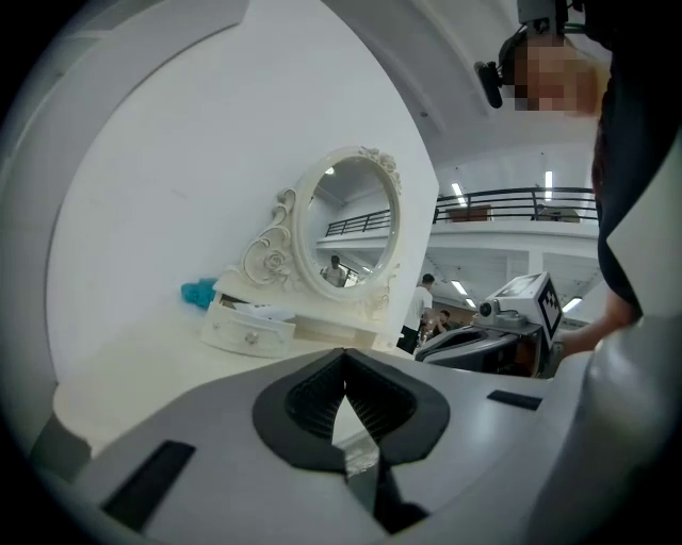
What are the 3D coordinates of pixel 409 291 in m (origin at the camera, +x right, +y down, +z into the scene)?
(0.423, 0.123, 0.959)

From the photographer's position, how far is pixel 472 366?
10.9 centimetres

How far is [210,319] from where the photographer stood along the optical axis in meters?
0.224

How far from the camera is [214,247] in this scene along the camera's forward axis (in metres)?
0.392

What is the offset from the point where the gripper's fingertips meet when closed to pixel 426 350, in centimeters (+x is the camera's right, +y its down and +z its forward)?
(7.5, 2.4, 2.8)

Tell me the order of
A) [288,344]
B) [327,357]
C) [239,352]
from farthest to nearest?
1. [288,344]
2. [239,352]
3. [327,357]

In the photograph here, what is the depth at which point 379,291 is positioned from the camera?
73.5cm

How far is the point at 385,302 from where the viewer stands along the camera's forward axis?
74.8cm

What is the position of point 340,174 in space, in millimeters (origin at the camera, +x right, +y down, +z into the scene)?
(-6, -388, 583)

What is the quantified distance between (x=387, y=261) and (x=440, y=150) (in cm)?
468.7

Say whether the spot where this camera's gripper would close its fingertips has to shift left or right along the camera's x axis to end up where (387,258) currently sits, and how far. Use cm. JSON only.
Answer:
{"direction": "right", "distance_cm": 20.9}

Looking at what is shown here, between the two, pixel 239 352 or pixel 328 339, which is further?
pixel 328 339

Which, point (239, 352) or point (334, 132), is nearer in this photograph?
point (239, 352)

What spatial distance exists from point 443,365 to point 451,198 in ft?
13.427

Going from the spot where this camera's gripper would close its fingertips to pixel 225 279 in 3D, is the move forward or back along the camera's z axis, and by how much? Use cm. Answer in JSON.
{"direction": "forward", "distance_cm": 26.4}

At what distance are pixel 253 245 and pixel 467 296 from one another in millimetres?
5467

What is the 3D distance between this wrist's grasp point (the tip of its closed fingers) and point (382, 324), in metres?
0.697

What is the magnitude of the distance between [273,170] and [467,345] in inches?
24.57

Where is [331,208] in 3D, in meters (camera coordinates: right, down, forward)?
(-0.038, -0.241, 0.586)

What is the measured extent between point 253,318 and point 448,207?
4.179m

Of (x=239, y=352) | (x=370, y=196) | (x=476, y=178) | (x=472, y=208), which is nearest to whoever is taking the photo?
(x=239, y=352)

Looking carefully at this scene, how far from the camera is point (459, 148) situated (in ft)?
9.643

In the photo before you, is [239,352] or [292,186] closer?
[239,352]

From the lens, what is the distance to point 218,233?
395 millimetres

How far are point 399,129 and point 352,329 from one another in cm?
115.9

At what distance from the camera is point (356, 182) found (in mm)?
639

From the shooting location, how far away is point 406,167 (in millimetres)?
806
